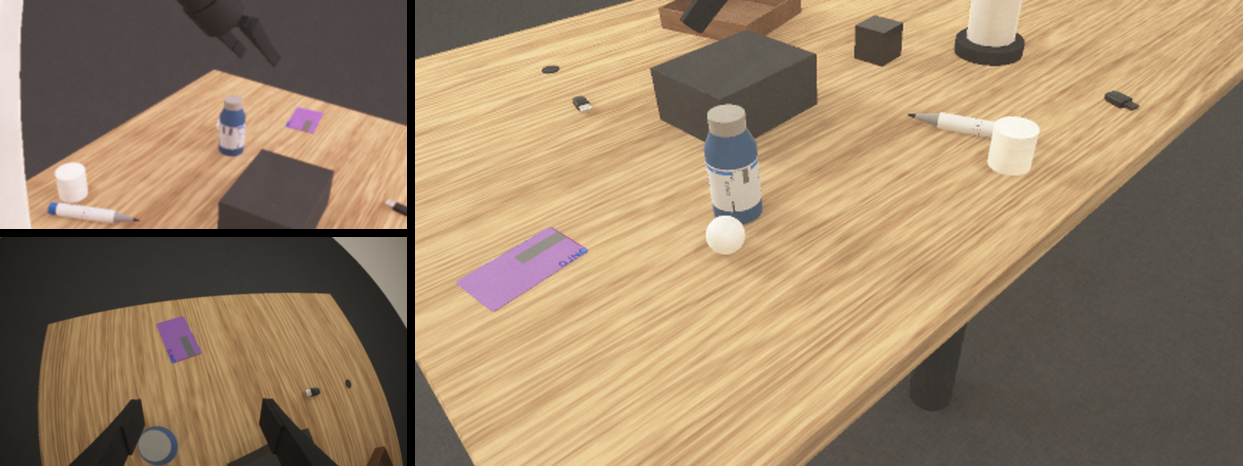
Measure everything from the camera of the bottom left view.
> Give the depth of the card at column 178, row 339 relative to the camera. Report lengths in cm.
32.2 centimetres
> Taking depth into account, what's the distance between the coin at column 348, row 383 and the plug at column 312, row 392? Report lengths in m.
0.128 metres
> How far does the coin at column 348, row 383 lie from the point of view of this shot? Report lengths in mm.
330 millimetres
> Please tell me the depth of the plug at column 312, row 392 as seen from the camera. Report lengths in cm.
30.0 centimetres
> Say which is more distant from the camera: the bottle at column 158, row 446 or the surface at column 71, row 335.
The surface at column 71, row 335
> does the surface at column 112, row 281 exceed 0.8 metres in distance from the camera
Yes
